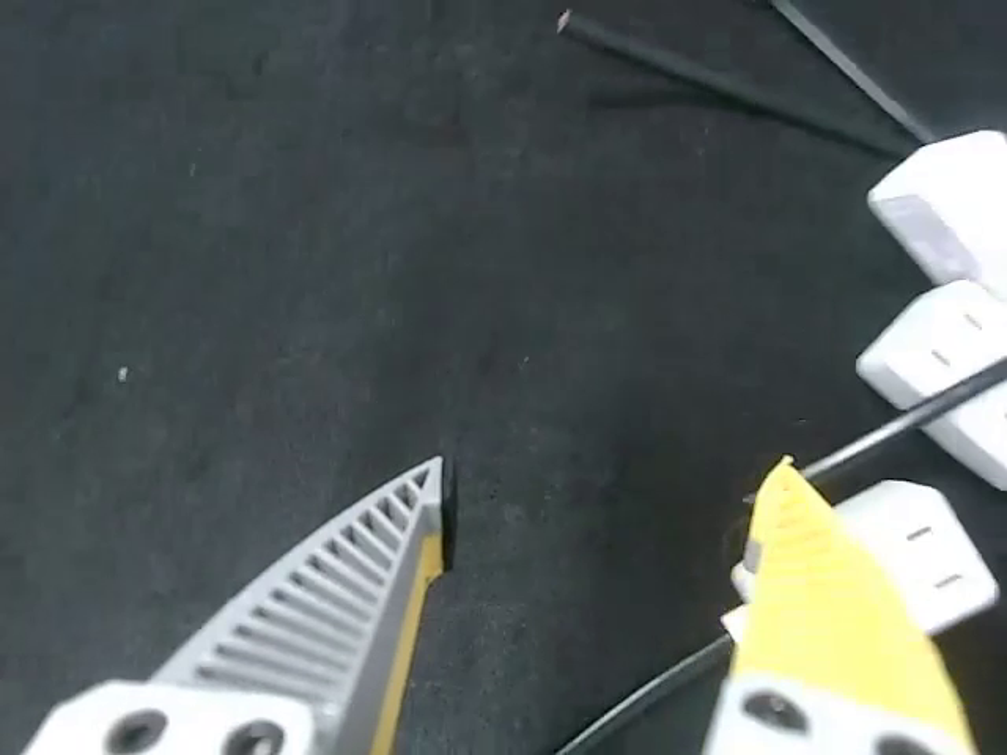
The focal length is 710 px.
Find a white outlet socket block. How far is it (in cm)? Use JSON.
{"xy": [941, 203], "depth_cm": 17.2}
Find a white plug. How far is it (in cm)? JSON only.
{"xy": [903, 522], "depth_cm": 16.5}
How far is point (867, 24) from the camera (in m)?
0.204
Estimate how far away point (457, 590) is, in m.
0.185
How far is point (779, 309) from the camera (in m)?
0.192
